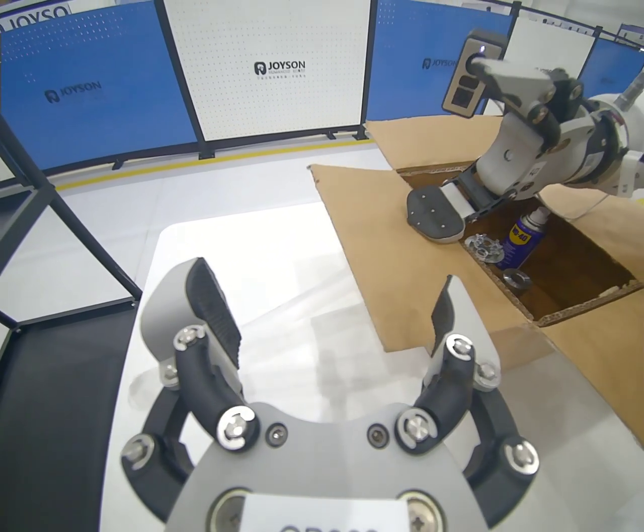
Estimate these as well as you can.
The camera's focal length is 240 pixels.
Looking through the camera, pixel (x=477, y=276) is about 19 cm away.
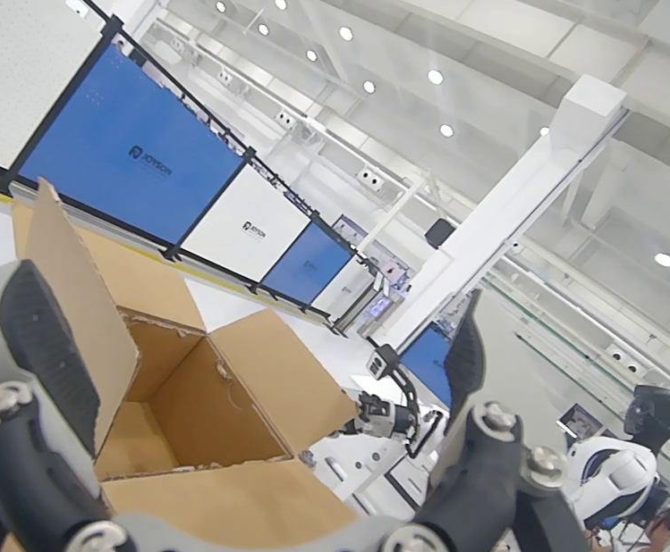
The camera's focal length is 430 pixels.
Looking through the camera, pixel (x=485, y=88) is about 893 cm away.
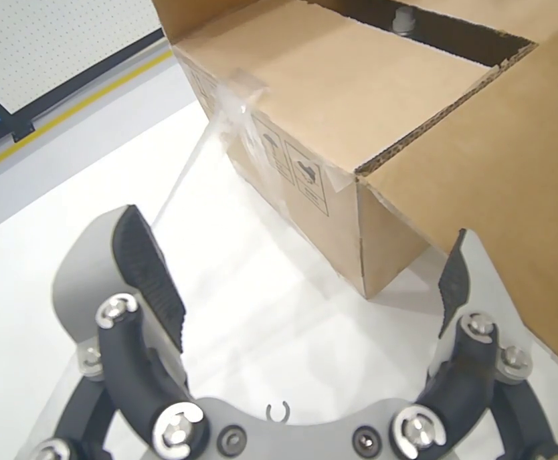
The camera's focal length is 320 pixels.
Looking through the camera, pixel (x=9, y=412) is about 31 cm away.
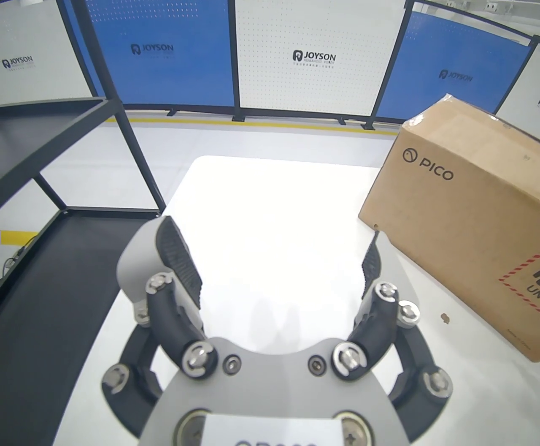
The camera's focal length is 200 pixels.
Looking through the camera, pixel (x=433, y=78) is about 194 cm away.
